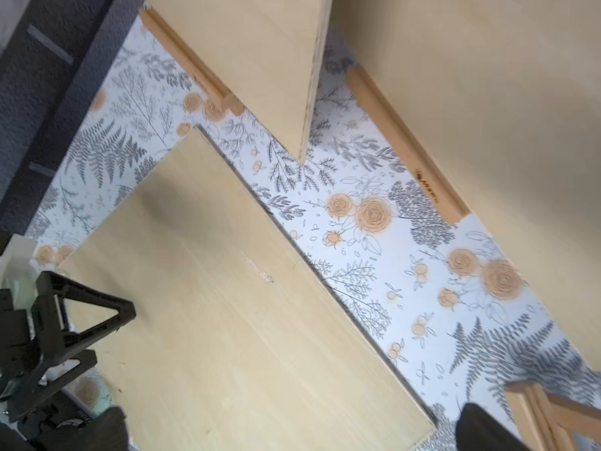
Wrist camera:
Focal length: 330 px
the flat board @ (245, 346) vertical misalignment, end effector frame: 21.0 centimeters down
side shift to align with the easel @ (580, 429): 22.6 centimeters right
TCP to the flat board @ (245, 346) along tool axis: 24.5 centimeters
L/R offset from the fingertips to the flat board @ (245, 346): 5.4 centimeters left
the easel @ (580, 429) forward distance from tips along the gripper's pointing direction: 10.8 centimeters
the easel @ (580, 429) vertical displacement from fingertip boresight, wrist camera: 15.5 centimeters down
